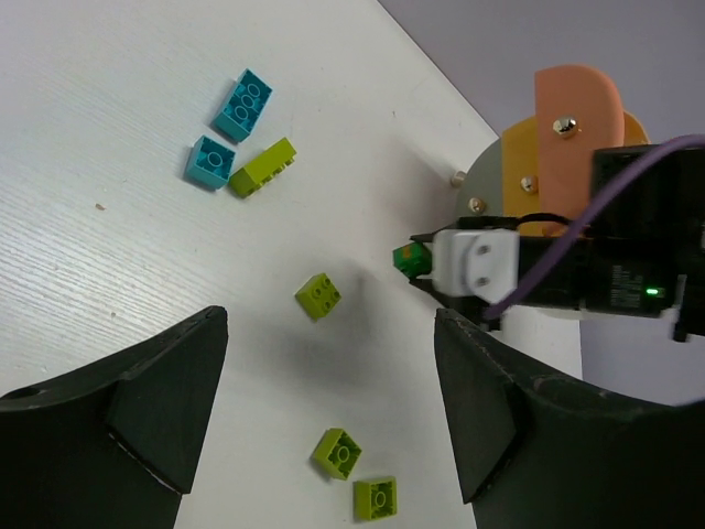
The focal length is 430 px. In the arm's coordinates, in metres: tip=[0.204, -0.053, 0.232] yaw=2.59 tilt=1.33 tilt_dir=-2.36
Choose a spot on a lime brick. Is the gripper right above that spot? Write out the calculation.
Lime brick: pixel (316, 297)
Spot straight below the gripper: (119, 369)
Error right in the picture ≈ 0.153 m
Error up in the picture ≈ 0.079 m
Picture right, in the arm's axes = (cos(yaw), sin(yaw)) = (cos(2.59), sin(2.59)) = (-0.852, 0.524)
Picture up, in the arm's axes = (-sin(yaw), cos(yaw)) = (-0.524, -0.852)
Move = error right × picture right + error up × picture up = 0.153 × (-0.852, 0.524) + 0.079 × (-0.524, -0.852) = (-0.172, 0.013) m
Goal = tip + move = (0.204, -0.053) + (-0.172, 0.013) = (0.032, -0.040) m
Distance to move = √((-0.172)² + 0.013²) = 0.172 m
Lined up (within 0.02 m)? 0.172 ≥ 0.02, so no
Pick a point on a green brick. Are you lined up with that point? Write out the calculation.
Green brick: pixel (278, 157)
Spot straight below the gripper: (119, 369)
Error right in the picture ≈ 0.093 m
Error up in the picture ≈ 0.199 m
Picture right, in the arm's axes = (cos(yaw), sin(yaw)) = (cos(2.59), sin(2.59)) = (-0.852, 0.524)
Picture up, in the arm's axes = (-sin(yaw), cos(yaw)) = (-0.524, -0.852)
Move = error right × picture right + error up × picture up = 0.093 × (-0.852, 0.524) + 0.199 × (-0.524, -0.852) = (-0.184, -0.121) m
Goal = tip + move = (0.204, -0.053) + (-0.184, -0.121) = (0.020, -0.174) m
Distance to move = √((-0.184)² + (-0.121)²) = 0.220 m
Lined up (within 0.02 m)? 0.220 ≥ 0.02, so no
